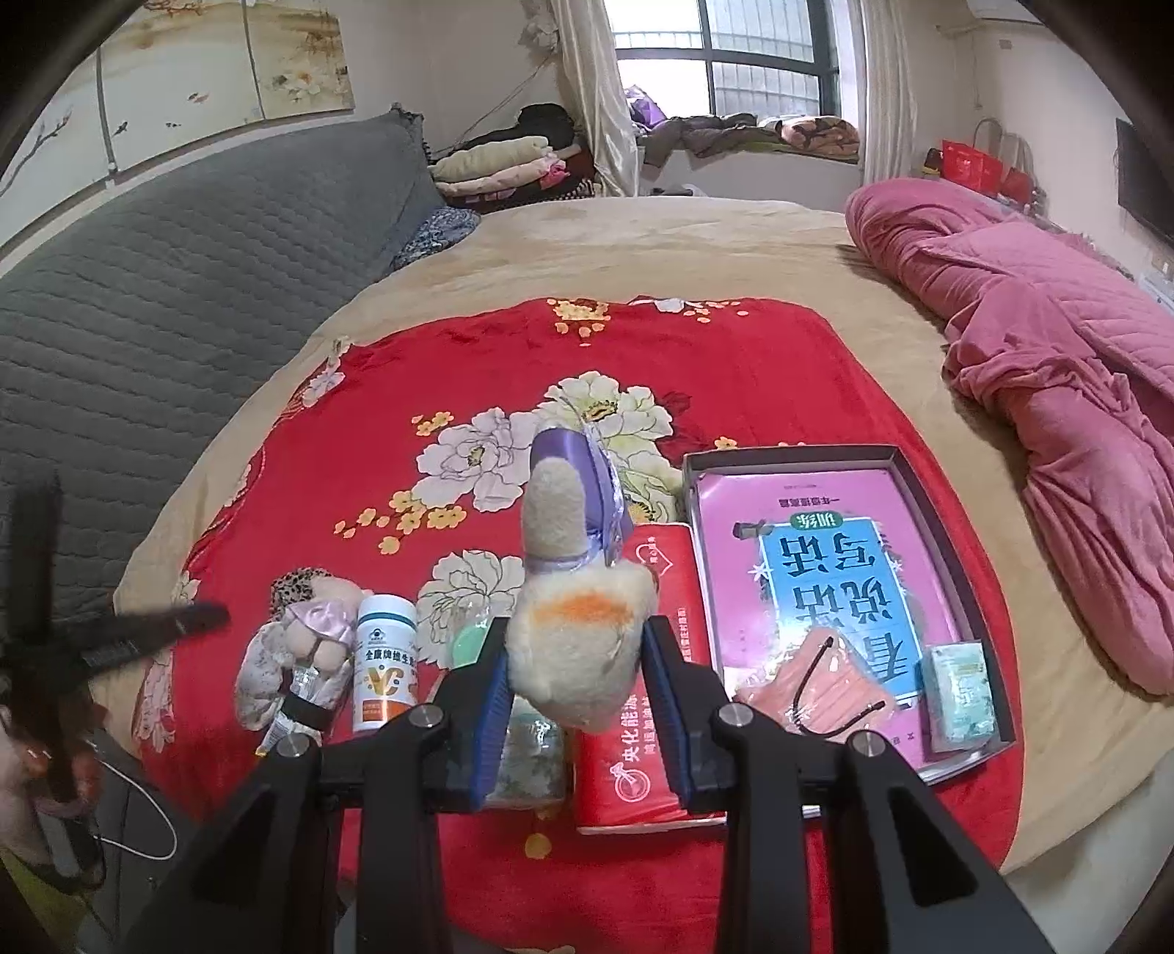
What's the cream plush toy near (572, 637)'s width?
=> 3.6 cm.
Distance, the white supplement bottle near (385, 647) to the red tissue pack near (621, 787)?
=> 19.6 cm.
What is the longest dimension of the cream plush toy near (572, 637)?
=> 7.6 cm.
